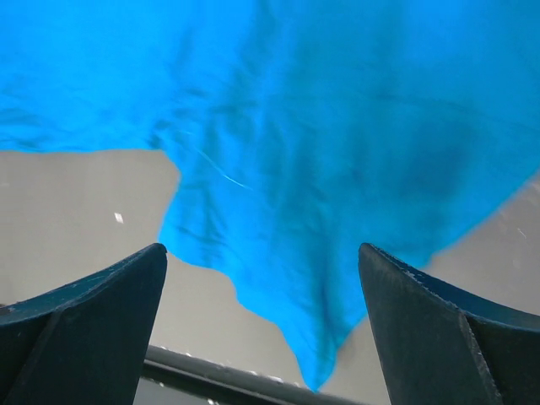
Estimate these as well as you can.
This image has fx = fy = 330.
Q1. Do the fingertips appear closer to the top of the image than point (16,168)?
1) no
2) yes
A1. 1

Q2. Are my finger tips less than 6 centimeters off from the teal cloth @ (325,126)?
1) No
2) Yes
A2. 1

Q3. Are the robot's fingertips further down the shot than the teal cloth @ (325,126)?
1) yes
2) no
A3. 1

